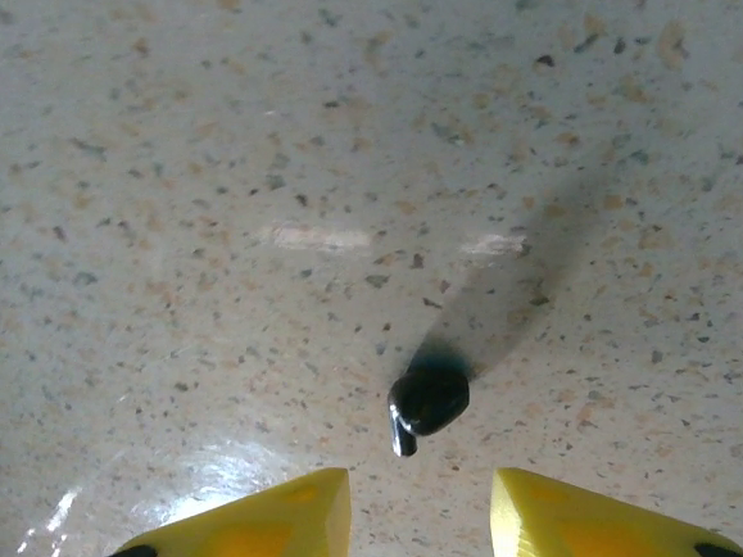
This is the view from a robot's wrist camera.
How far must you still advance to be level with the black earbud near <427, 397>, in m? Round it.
0.02 m from the fingertips.
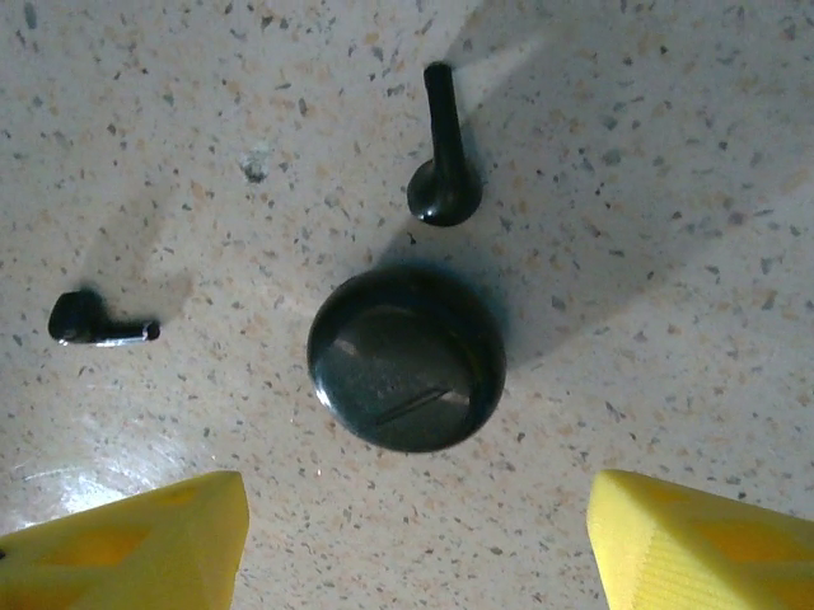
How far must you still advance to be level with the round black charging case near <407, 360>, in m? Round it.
0.03 m from the fingertips.
